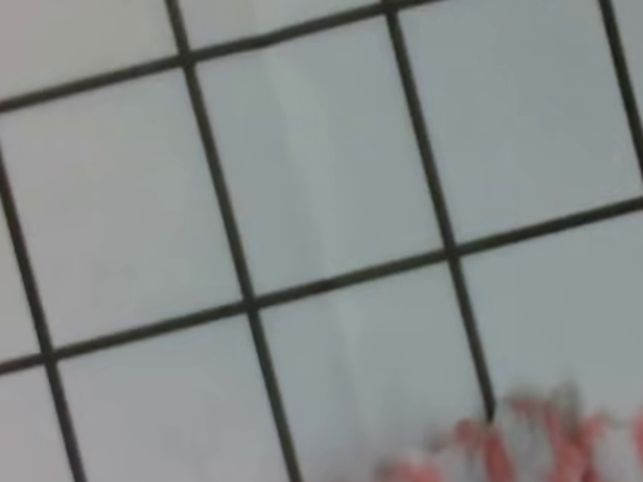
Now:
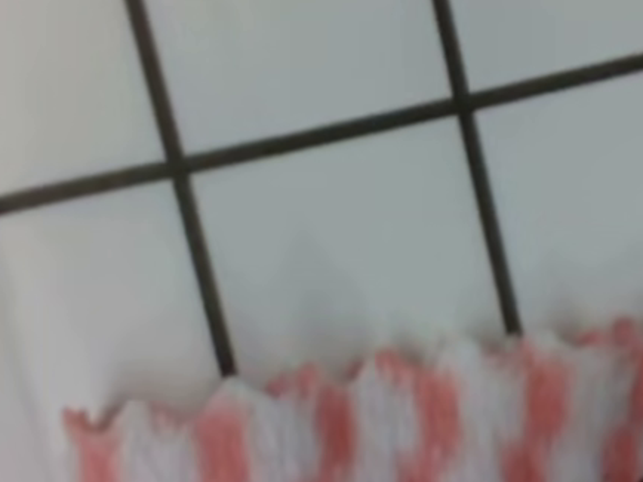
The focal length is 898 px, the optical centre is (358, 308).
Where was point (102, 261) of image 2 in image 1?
[400, 329]
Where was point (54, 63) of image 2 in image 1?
[369, 195]
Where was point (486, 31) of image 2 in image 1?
out of view
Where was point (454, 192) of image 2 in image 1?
out of view
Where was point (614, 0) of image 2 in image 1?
out of view
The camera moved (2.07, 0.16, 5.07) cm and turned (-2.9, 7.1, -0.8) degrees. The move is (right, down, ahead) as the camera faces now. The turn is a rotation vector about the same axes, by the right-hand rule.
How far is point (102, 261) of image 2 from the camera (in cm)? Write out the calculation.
In image 1: (400, 329)
Lens distortion: small
Corrected for the turn = (400, 329) rotated by (2.9, -7.1, 0.8) degrees = (289, 283)
Parallax in x = 289 - 102 = 187 px
Pixels from centre = 289 - 358 = -69 px
Depth = (focal length * move right - pixels from centre * move ahead) / parallax = (898 * 2.07 - (-69) * 5.07) / 187 = (1858.86 - (-349.83)) / 187 = 2208.69 / 187 = 11.8 cm
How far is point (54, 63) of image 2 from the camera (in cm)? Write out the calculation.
In image 1: (369, 195)
Lens distortion: small
Corrected for the turn = (369, 195) rotated by (2.9, -7.1, 0.8) degrees = (259, 147)
Parallax in x = 259 - 54 = 205 px
Pixels from centre = 259 - 358 = -99 px
Depth = (focal length * move right - pixels from centre * move ahead) / parallax = (898 * 2.07 - (-99) * 5.07) / 205 = (1858.86 - (-501.93)) / 205 = 2360.79 / 205 = 11.5 cm
